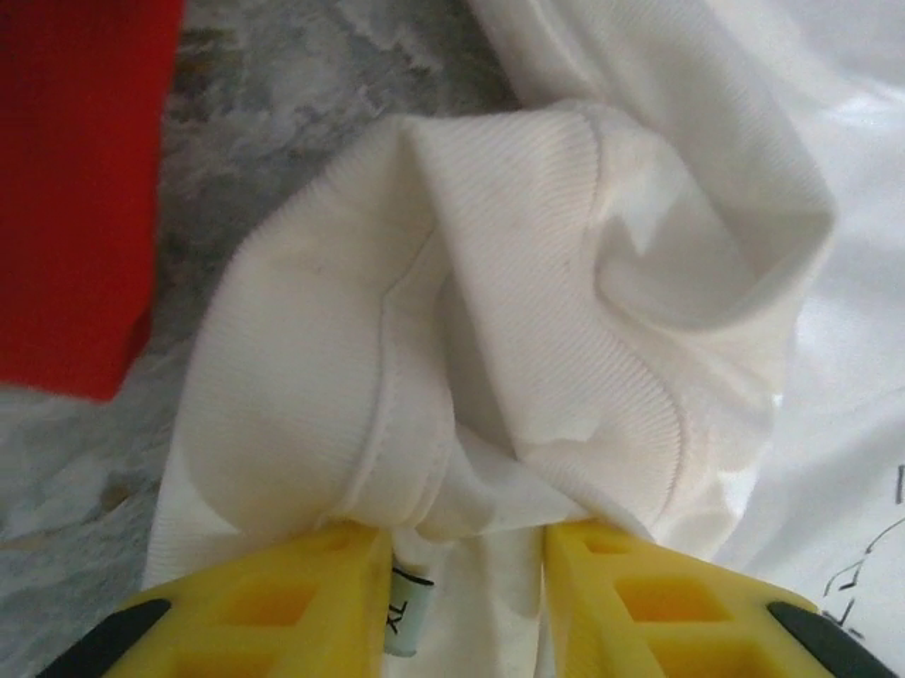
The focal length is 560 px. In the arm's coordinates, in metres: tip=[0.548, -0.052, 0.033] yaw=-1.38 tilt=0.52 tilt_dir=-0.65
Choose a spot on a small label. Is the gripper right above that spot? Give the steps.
Small label: pixel (410, 592)
Where the gripper would land: (467, 548)
Gap right in the picture ≈ -0.011 m
Gap up in the picture ≈ -0.005 m
Picture right, in the arm's axes = (cos(yaw), sin(yaw)) = (cos(-1.38), sin(-1.38)) = (0.190, -0.982)
Picture up, in the arm's axes = (-sin(yaw), cos(yaw)) = (0.982, 0.190)
Move = gap right × picture right + gap up × picture up = -0.011 × (0.190, -0.982) + (-0.005) × (0.982, 0.190) = (-0.007, 0.010) m
Goal = tip + move = (0.548, -0.052) + (-0.007, 0.010) = (0.541, -0.042) m
Length of the move = √((-0.007)² + 0.010²) = 0.012 m
Lined up (within 0.02 m)? 0.012 < 0.02, so yes
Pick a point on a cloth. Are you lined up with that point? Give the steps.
Cloth: pixel (514, 324)
Where the gripper would land: (467, 548)
Gap right in the picture ≈ 0.001 m
Gap up in the picture ≈ 0.038 m
Picture right, in the arm's axes = (cos(yaw), sin(yaw)) = (cos(-1.38), sin(-1.38)) = (0.190, -0.982)
Picture up, in the arm's axes = (-sin(yaw), cos(yaw)) = (0.982, 0.190)
Move = gap right × picture right + gap up × picture up = 0.001 × (0.190, -0.982) + 0.038 × (0.982, 0.190) = (0.038, 0.006) m
Goal = tip + move = (0.548, -0.052) + (0.038, 0.006) = (0.586, -0.046) m
Length of the move = √(0.038² + 0.006²) = 0.038 m
Lined up (within 0.02 m)? 0.038 ≥ 0.02, so no
